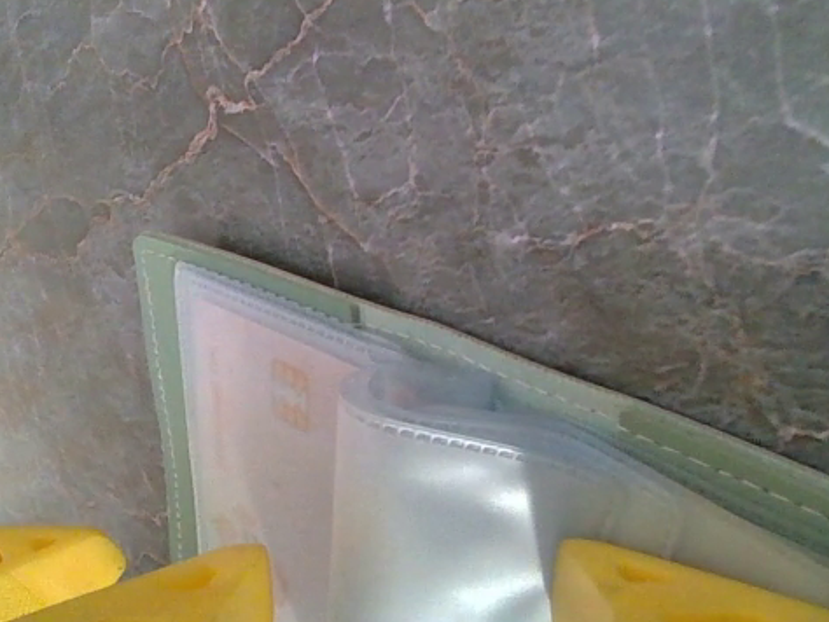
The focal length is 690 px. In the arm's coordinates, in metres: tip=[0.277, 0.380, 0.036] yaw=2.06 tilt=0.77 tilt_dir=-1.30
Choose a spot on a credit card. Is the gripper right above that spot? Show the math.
Credit card: pixel (263, 460)
Where the gripper would land: (421, 564)
Offset right in the picture: about -0.043 m
Offset up in the picture: about -0.002 m
Picture right, in the arm's axes = (cos(yaw), sin(yaw)) = (cos(2.06), sin(2.06)) = (-0.470, 0.883)
Picture up, in the arm's axes = (-sin(yaw), cos(yaw)) = (-0.883, -0.470)
Move = offset right * picture right + offset up * picture up = -0.043 * (-0.470, 0.883) + (-0.002) * (-0.883, -0.470) = (0.022, -0.037) m
New position = tip + move = (0.277, 0.380) + (0.022, -0.037) = (0.299, 0.343) m
Distance to move = sqrt(0.022^2 + (-0.037)^2) = 0.043 m
Lined up (within 0.02 m)? 0.043 >= 0.02, so no
